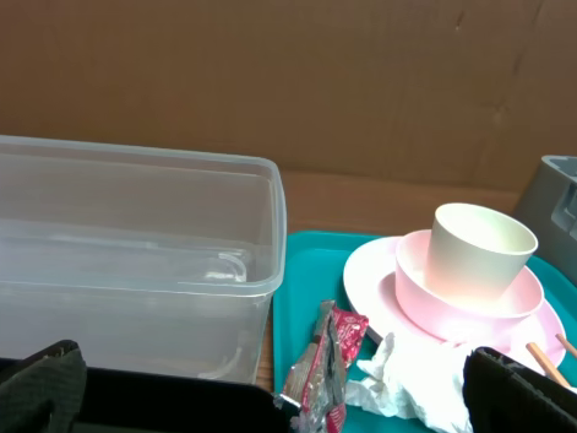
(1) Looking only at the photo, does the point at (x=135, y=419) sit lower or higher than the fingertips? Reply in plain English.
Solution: In the photo, the point at (x=135, y=419) appears lower than the fingertips.
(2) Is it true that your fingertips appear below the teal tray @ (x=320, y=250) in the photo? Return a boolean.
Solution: True.
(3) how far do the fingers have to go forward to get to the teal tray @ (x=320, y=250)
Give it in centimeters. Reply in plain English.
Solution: The forward offset of the teal tray @ (x=320, y=250) from the gripper's fingertips along the gripper's pointing direction is 30.1 cm.
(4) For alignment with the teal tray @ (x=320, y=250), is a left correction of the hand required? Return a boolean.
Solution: false
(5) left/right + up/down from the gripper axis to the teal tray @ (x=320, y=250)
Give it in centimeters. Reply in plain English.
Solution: The in-plane displacement from the gripper axis to the teal tray @ (x=320, y=250) amounts to 4.6 cm to the right and 14.4 cm down.
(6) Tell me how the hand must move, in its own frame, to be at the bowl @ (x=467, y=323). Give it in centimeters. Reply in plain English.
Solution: The TCP reaches the bowl @ (x=467, y=323) after a tool-frame translation of 14.3 cm to the right, 12.6 cm down and 16.3 cm forward.
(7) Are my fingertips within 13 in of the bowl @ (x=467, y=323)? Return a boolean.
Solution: true
